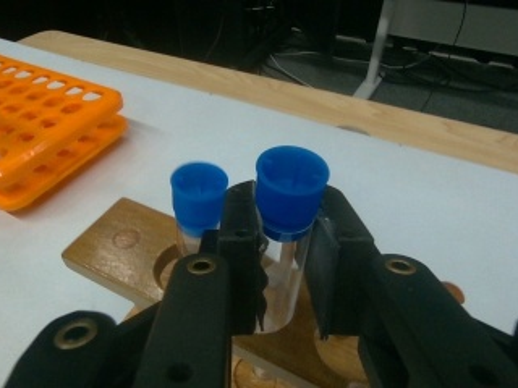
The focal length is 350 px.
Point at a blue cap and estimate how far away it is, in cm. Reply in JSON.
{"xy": [199, 178], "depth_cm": 8.7}
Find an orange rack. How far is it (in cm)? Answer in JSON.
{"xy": [54, 123], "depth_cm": 27.2}
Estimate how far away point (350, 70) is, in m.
1.774
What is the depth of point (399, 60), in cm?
178.1
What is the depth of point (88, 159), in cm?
28.6
